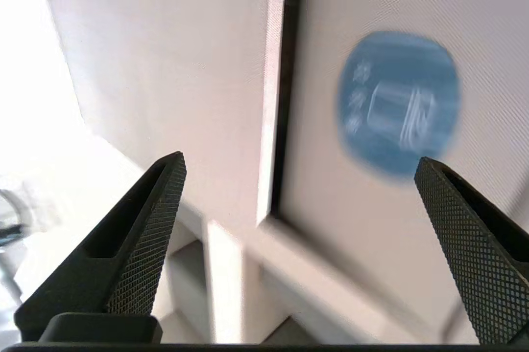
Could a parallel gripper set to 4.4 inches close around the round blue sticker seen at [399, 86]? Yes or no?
yes

